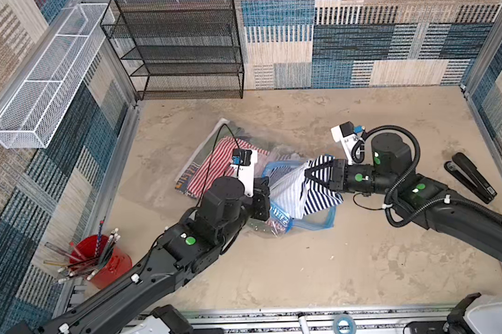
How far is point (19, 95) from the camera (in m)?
0.698
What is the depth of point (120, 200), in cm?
98.6
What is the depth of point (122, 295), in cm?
47.4
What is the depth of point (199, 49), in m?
1.124
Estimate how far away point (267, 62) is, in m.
1.180
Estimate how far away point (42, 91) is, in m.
0.763
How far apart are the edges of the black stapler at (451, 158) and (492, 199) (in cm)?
14.6
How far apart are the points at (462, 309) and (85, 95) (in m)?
1.053
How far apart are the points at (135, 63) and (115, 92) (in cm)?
12.1
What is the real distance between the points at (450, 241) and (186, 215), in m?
0.671
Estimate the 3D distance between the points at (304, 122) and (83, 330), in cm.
82.6
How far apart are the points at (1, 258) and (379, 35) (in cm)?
110.1
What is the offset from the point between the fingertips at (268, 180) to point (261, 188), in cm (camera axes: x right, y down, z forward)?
-0.7, 0.2, -9.9
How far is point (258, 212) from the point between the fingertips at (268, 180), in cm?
10.4
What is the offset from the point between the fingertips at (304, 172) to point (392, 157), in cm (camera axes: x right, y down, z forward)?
14.7, -4.7, -15.0
